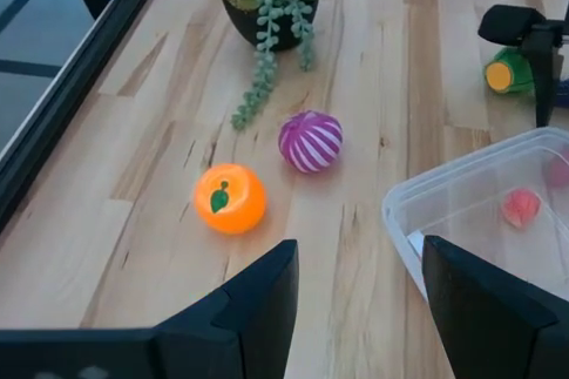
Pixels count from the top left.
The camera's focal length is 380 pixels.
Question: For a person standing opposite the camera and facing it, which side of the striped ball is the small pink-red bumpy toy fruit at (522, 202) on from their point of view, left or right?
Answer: left

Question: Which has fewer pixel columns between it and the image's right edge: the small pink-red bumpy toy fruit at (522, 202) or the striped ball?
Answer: the small pink-red bumpy toy fruit

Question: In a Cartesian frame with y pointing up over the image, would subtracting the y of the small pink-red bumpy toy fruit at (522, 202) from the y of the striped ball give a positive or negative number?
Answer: positive

